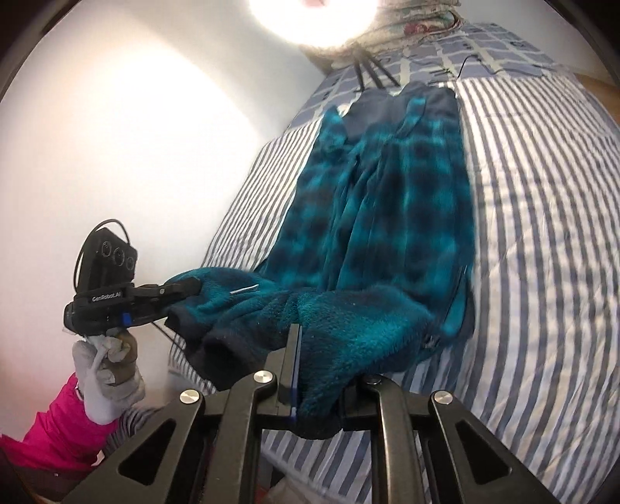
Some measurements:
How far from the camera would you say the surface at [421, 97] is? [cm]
33cm
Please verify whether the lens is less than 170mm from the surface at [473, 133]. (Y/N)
N
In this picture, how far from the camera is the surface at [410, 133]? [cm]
29cm
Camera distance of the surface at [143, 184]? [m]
0.46m
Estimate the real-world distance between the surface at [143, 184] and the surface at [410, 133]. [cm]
59cm
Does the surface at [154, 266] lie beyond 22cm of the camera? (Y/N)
Y
